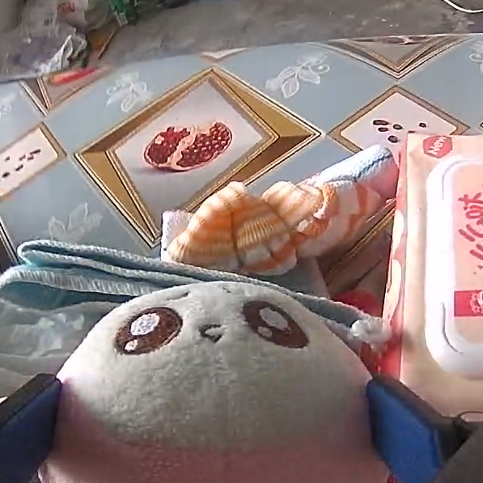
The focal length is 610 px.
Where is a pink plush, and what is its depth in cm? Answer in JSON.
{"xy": [214, 416], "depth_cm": 10.8}
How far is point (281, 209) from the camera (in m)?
0.290
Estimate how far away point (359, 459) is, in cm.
11.0
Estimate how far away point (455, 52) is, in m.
0.412
